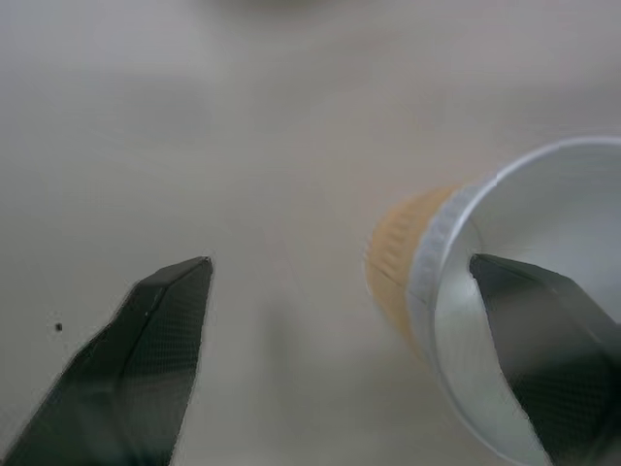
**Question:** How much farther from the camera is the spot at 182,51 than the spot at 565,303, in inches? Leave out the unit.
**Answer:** 3.3

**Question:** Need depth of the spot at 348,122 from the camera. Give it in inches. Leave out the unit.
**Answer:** 6.6

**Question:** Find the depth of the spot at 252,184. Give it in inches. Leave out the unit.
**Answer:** 6.4

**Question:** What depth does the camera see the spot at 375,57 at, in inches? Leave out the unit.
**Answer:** 6.6

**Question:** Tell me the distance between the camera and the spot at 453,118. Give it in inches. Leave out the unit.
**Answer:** 6.9

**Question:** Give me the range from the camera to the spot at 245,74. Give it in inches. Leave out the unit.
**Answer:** 6.2

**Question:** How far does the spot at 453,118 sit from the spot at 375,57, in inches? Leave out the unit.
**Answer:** 1.8

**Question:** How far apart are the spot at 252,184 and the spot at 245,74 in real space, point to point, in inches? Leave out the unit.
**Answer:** 1.8

